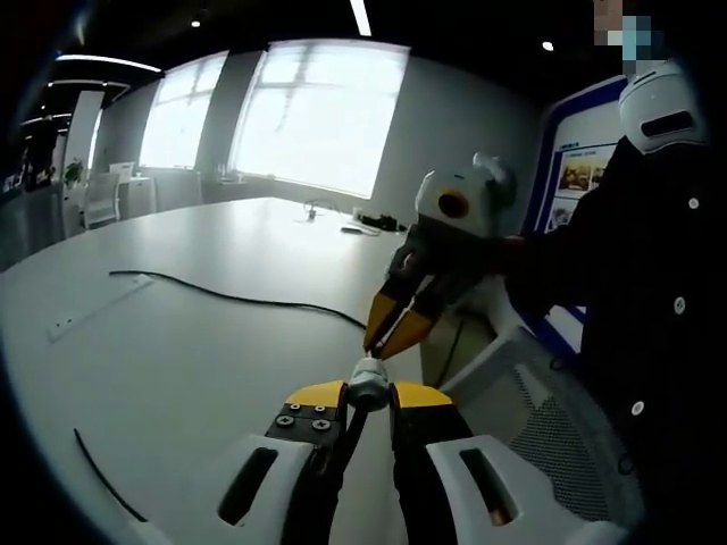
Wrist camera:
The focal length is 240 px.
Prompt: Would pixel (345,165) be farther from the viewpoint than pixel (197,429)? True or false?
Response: True.

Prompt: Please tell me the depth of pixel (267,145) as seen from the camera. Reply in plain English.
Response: About 2.22 m from the camera.

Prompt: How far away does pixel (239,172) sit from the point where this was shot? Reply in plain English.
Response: I'd estimate 2.33 m.

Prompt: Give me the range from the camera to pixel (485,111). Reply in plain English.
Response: Its depth is about 1.75 m.

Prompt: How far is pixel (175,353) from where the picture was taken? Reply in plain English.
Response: Somewhere near 0.25 m.

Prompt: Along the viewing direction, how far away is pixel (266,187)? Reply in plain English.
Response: 2.33 m, roughly.

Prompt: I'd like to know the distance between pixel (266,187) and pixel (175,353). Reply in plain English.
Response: Somewhere around 2.47 m.

